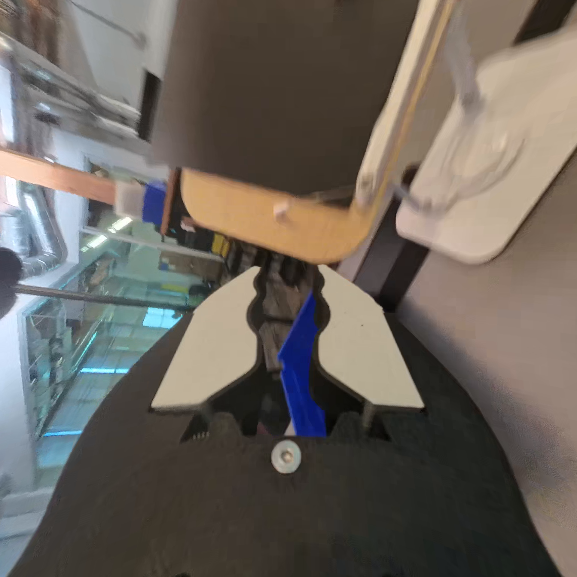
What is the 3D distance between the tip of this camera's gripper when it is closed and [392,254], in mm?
307

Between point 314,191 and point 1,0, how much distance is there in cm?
369.0

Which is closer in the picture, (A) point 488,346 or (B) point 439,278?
(A) point 488,346

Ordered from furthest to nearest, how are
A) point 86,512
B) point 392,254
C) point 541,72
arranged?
point 392,254 → point 541,72 → point 86,512

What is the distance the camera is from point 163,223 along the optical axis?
4.330 feet

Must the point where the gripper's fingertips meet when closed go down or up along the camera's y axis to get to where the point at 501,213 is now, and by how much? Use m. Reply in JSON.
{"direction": "up", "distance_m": 0.070}

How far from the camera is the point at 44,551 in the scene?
0.041 m

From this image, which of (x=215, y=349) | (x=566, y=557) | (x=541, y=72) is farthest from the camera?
(x=541, y=72)

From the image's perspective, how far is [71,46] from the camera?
9.592ft

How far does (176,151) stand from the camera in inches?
12.30

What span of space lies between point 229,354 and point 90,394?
21.892 ft

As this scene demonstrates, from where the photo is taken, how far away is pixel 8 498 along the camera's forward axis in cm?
316.9

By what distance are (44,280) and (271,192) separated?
3.846 metres

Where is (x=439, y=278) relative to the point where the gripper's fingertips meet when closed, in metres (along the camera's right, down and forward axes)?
(0.195, -0.003, 0.171)

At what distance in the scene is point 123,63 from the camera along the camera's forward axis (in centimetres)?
312.1

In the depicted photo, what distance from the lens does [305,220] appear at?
24.1 centimetres

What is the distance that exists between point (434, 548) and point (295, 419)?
38.9 cm

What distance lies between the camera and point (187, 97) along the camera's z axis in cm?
30.2

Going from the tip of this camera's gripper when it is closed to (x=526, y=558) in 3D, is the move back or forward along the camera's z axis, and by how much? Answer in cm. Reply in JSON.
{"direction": "back", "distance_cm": 10.2}

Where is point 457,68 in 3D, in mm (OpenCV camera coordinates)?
(184, -239, 263)

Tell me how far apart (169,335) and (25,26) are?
3794mm

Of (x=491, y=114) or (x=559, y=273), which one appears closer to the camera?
(x=559, y=273)

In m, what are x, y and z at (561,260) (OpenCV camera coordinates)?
(0.241, -0.025, 0.214)

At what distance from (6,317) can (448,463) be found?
11.669ft

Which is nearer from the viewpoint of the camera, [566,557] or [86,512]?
[86,512]

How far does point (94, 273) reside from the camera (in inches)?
176.23

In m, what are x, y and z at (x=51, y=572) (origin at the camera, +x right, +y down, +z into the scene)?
(-0.035, 0.043, 0.036)
